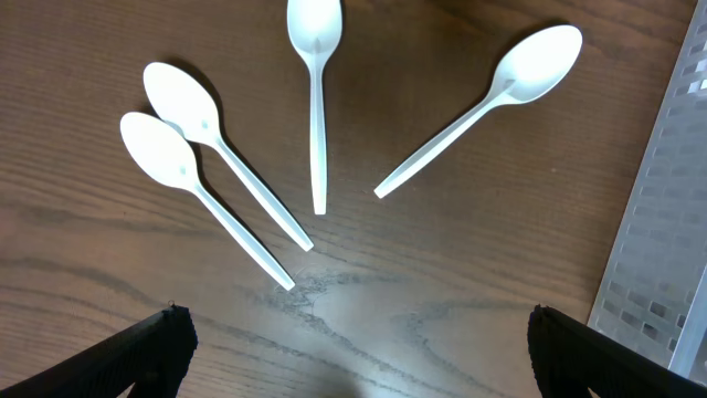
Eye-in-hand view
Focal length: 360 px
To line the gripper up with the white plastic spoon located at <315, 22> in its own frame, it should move 3 centimeters to the left and 7 centimeters up.
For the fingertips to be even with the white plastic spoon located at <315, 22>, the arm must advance 20 centimeters.
